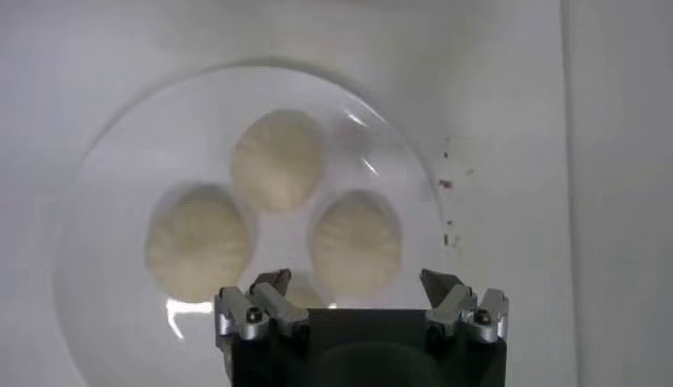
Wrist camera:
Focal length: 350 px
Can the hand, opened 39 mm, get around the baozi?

No

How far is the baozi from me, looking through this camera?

~321 mm

